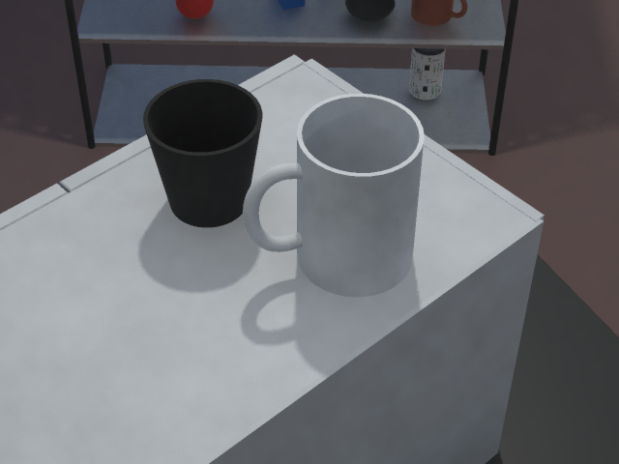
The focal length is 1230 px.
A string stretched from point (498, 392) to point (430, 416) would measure 0.092 m.
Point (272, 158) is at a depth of 0.883 m.
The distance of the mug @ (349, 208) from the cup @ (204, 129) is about 0.158 m.
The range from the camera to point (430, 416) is 0.888 m.
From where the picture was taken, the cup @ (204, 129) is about 0.845 m away.
